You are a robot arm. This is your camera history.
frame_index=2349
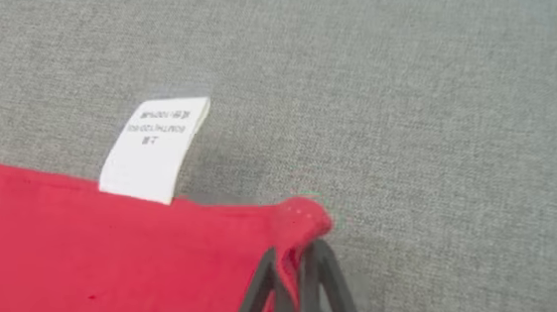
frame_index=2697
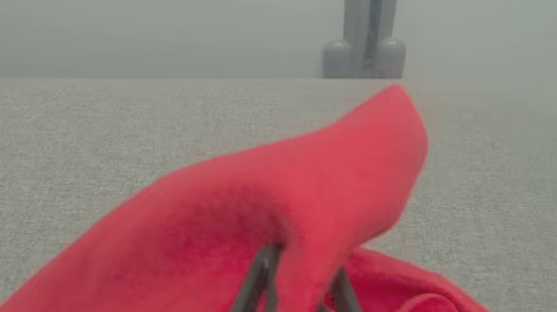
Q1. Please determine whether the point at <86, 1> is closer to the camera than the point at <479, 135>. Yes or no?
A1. no

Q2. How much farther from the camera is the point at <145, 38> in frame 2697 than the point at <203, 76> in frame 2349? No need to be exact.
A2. 529 millimeters

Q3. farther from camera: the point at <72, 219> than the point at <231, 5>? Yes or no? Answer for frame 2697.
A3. no

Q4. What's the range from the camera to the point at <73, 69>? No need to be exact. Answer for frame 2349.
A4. 224 millimeters

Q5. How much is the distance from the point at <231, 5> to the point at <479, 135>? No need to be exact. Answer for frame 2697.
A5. 449 millimeters

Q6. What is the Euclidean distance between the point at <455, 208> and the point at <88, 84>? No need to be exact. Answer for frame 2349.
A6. 159 millimeters

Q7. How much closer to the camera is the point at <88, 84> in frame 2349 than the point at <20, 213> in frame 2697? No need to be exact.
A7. 92 millimeters

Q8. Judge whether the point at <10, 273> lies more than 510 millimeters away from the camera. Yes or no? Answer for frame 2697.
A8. no

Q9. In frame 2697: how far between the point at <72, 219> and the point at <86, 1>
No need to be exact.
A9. 500 millimeters

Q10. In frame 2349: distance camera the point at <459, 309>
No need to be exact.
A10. 137 millimeters

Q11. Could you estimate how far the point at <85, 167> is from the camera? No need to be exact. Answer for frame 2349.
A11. 194 millimeters

